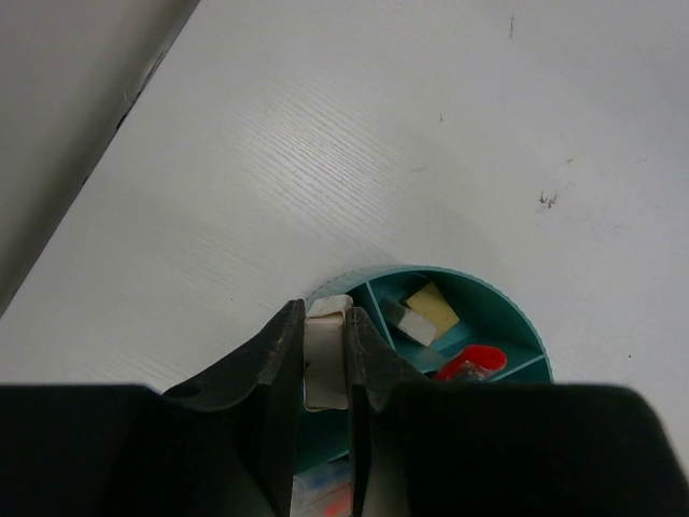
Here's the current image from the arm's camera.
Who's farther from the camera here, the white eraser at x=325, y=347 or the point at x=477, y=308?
point at x=477, y=308
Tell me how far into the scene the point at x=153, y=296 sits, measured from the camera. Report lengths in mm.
278
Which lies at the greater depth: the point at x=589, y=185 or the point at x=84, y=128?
point at x=589, y=185
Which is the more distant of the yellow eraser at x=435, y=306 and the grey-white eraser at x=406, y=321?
yellow eraser
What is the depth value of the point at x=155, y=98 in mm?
276
